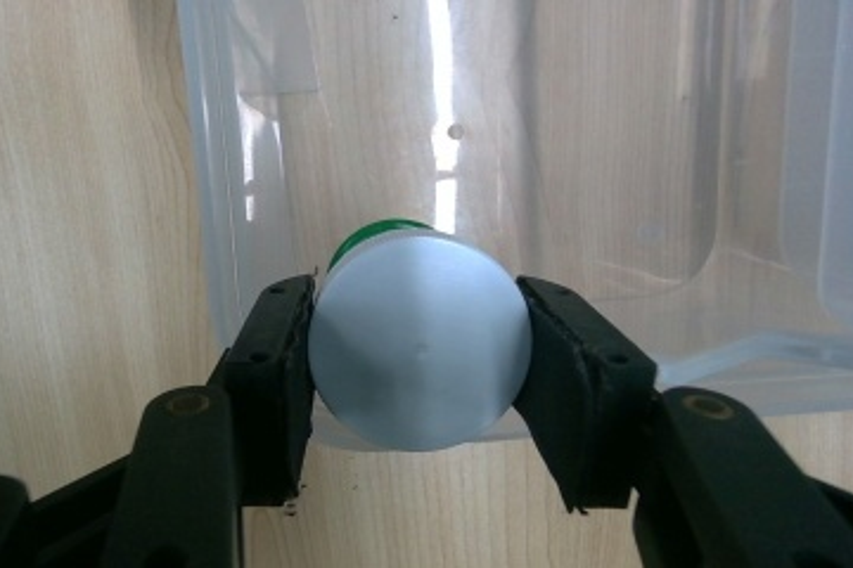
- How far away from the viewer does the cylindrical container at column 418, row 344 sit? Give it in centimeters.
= 8.5
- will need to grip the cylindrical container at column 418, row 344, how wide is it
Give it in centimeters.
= 3.8
